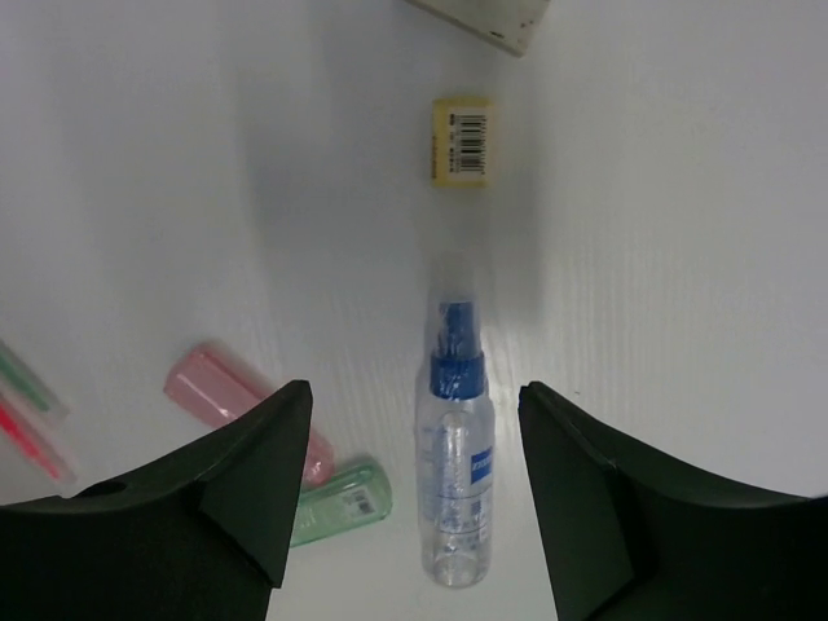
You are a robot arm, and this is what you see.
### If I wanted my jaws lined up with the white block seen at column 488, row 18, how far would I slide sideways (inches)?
right by 1.1 in

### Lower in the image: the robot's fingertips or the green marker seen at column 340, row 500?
the green marker seen at column 340, row 500

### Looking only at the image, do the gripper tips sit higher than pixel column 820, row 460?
yes

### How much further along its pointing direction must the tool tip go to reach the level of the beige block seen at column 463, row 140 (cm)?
about 9.3 cm

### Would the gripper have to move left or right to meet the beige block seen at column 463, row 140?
right

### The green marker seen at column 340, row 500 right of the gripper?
no

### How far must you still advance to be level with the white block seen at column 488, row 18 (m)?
about 0.117 m

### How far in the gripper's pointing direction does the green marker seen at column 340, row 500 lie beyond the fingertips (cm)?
about 1.0 cm

